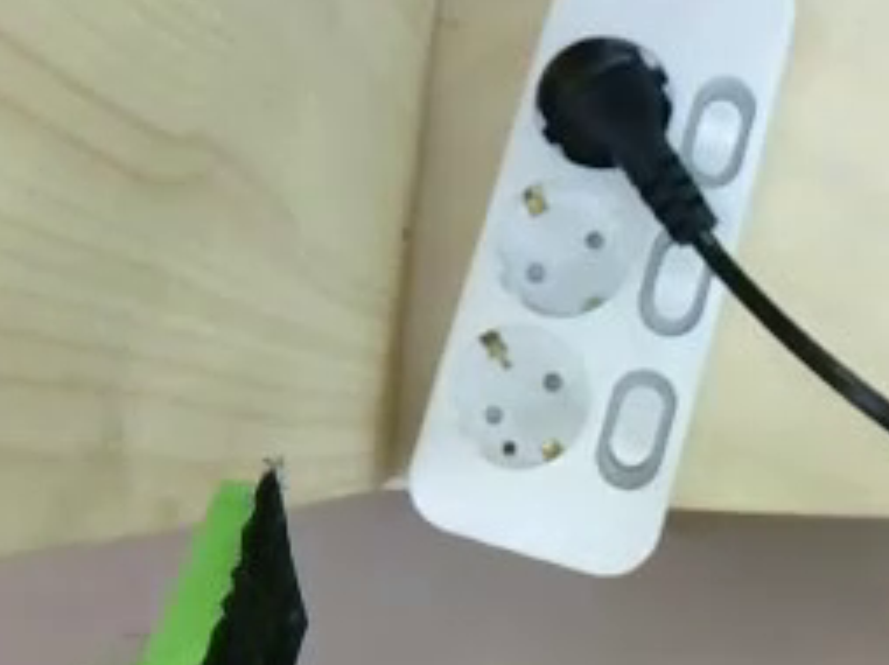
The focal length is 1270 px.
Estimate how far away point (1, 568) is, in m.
0.412
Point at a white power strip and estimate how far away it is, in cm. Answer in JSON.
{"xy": [565, 400], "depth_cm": 33.1}
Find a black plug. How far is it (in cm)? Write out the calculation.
Location: (603, 92)
Endpoints: (556, 56), (712, 211)
Apparent size = √((712 − 556)² + (211 − 56)²) = 220 px
Actual size ≈ 6.0 cm
Distance = focal length × actual size / apparent size = 1270 × 6.0 / 220 = 34.6 cm
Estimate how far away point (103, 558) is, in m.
0.412
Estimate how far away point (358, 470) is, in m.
0.349
